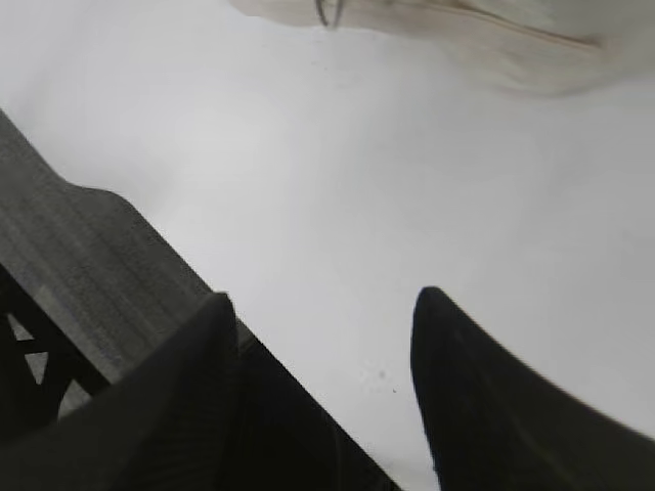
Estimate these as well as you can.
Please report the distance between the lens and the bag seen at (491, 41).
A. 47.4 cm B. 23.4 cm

B

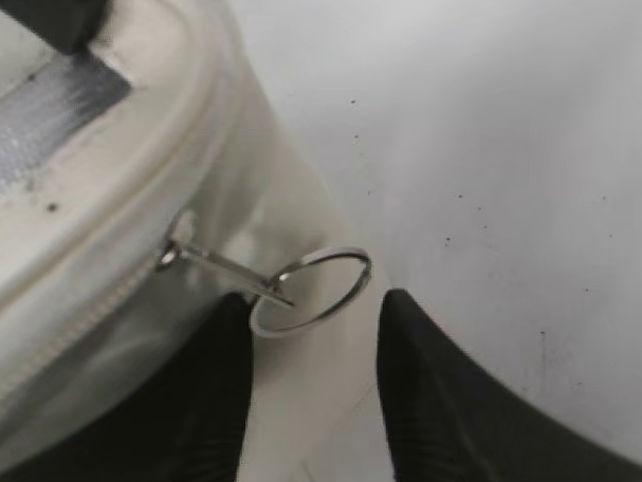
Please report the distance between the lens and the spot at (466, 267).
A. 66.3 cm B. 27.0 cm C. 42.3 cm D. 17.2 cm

D

